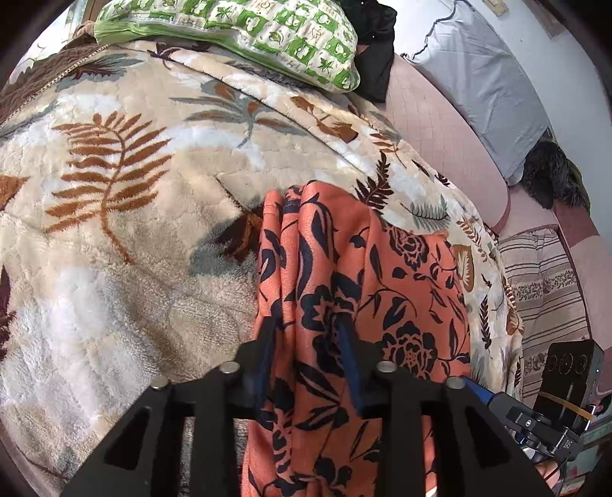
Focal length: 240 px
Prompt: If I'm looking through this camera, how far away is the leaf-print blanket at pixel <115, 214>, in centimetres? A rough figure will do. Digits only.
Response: 11

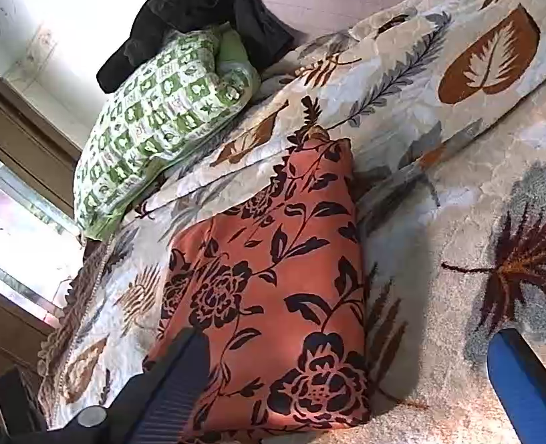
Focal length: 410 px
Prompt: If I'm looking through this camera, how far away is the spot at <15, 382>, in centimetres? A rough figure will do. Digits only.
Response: 27

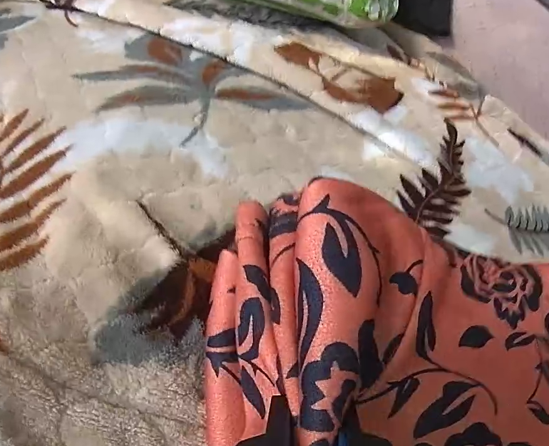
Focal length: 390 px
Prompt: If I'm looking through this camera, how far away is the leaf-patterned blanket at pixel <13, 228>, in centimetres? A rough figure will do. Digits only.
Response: 16

